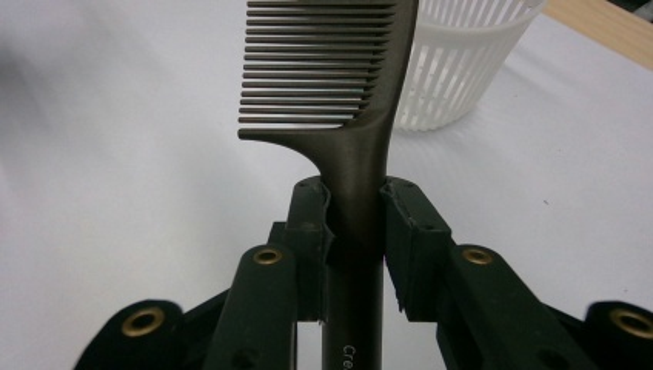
A straight line from the dark comb at column 339, row 85 to the white slatted basket at column 453, row 70 would be 13 cm long.
As far as I can tell, the dark comb at column 339, row 85 is 9 cm from the camera.
The distance from the camera to the surface at column 66, row 19 comes out to 33 cm.
